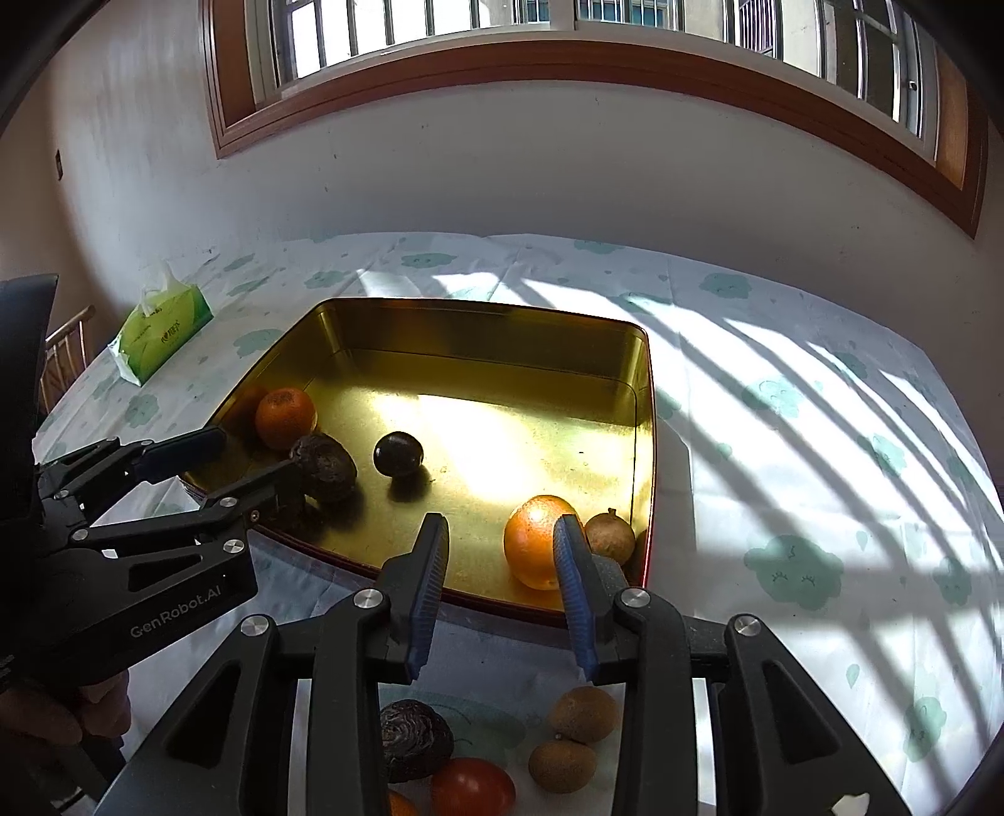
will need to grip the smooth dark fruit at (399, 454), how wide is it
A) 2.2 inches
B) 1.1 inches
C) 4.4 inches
B

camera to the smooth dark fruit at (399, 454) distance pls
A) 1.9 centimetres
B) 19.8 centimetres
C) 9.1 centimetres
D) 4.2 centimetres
B

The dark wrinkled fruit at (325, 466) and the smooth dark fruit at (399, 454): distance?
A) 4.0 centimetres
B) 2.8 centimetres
A

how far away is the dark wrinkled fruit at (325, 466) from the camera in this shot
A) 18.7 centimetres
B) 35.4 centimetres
A

